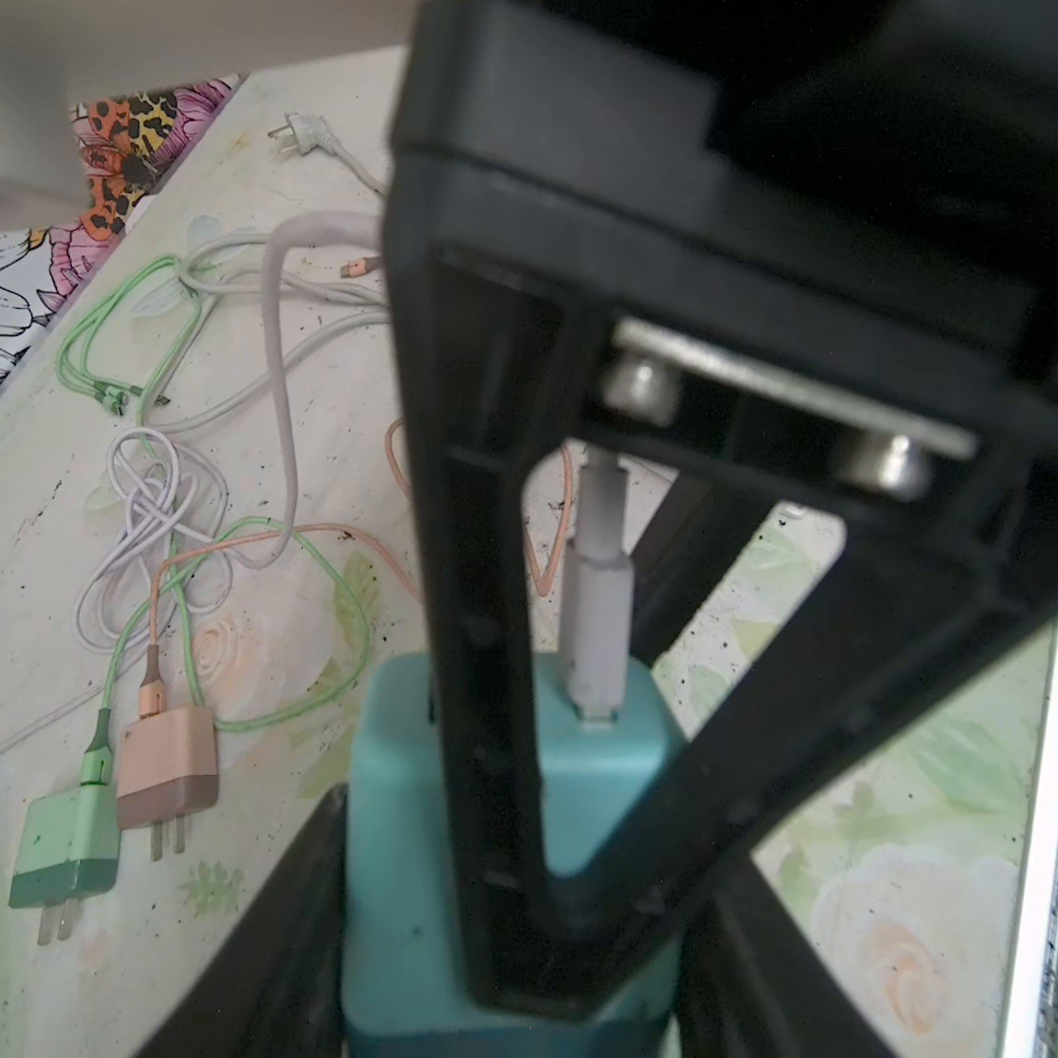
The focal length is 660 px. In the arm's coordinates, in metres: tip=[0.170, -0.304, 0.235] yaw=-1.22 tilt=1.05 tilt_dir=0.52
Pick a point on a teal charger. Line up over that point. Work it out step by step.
Teal charger: at (411, 1015)
Spot straight below the gripper: (510, 830)
Offset right in the image: about -0.007 m
Offset up in the image: about -0.017 m
Image right, in the arm's axes = (cos(yaw), sin(yaw)) = (cos(-1.22), sin(-1.22)) = (0.344, -0.939)
Image up, in the arm's axes = (-sin(yaw), cos(yaw)) = (0.939, 0.344)
Move = offset right * image right + offset up * image up = -0.007 * (0.344, -0.939) + (-0.017) * (0.939, 0.344) = (-0.018, 0.001) m
Target = tip + move = (0.170, -0.304) + (-0.018, 0.001) = (0.152, -0.303) m
Distance to move = sqrt((-0.018)^2 + 0.001^2) = 0.018 m
Lined up before the move (within 0.02 m)? 0.018 < 0.02, so yes
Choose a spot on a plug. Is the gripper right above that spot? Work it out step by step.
Plug: at (70, 830)
Spot straight below the gripper: (510, 830)
Offset right in the image: about -0.283 m
Offset up in the image: about 0.018 m
Image right, in the arm's axes = (cos(yaw), sin(yaw)) = (cos(-1.22), sin(-1.22)) = (0.344, -0.939)
Image up, in the arm's axes = (-sin(yaw), cos(yaw)) = (0.939, 0.344)
Move = offset right * image right + offset up * image up = -0.283 * (0.344, -0.939) + 0.018 * (0.939, 0.344) = (-0.080, 0.272) m
Target = tip + move = (0.170, -0.304) + (-0.080, 0.272) = (0.090, -0.032) m
Distance to move = sqrt((-0.080)^2 + 0.272^2) = 0.284 m
Lined up (within 0.02 m)? 0.284 >= 0.02, so no
